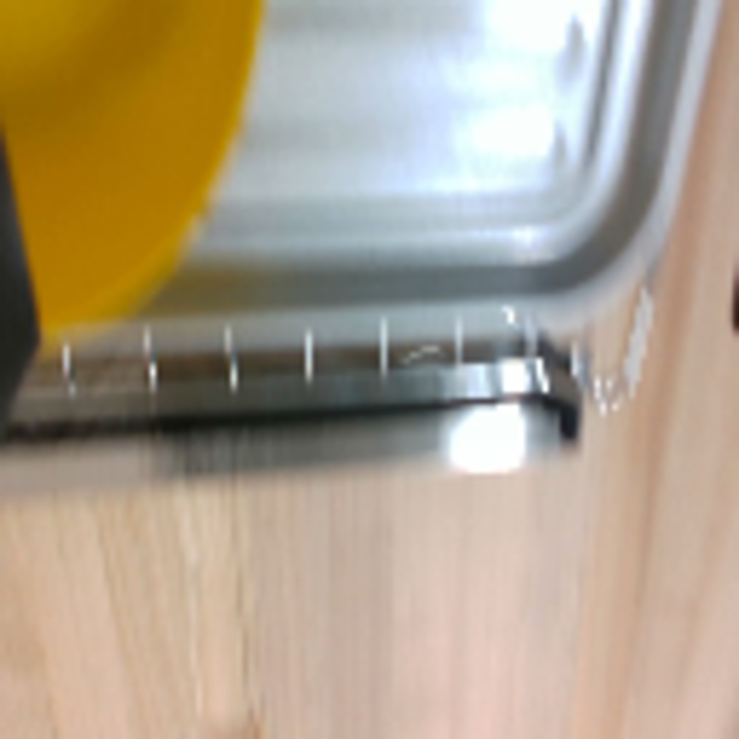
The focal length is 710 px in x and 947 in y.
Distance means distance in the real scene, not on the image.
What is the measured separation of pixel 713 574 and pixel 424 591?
144 mm

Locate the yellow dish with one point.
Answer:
(112, 147)

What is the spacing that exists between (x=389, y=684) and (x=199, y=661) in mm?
95

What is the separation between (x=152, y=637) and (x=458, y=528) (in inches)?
5.85

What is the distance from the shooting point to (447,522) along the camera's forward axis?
0.330 metres

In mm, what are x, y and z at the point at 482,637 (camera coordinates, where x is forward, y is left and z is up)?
(359, -56, -102)

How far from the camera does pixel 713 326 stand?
0.999ft

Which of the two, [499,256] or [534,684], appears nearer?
[499,256]

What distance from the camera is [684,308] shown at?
0.300 meters

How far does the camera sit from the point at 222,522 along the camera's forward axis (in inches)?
12.47

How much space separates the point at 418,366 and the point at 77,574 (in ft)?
0.548

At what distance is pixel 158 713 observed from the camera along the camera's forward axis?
356 millimetres

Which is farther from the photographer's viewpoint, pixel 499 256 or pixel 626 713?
pixel 626 713

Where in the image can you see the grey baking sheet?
[464,158]

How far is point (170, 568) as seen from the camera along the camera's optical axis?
1.061 ft

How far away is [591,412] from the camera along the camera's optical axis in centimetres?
31.4

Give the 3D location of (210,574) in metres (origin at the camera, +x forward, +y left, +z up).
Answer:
(0.327, 0.073, -0.071)

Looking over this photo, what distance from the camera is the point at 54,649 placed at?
1.084 feet
